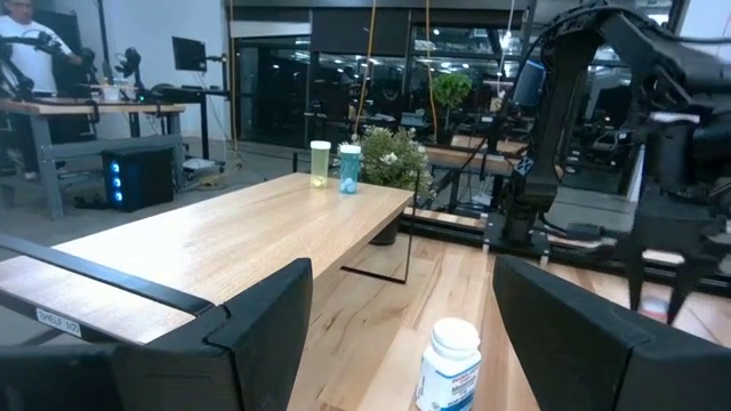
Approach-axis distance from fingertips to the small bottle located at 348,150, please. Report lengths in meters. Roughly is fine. Looks like 0.38 m.
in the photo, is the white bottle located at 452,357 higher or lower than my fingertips In the photo, the white bottle located at 452,357 appears lower than the fingertips.
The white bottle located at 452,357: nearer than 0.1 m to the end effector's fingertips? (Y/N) N
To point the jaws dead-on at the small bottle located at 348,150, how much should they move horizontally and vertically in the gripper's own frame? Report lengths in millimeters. Move the gripper 38 mm left and 37 mm down.
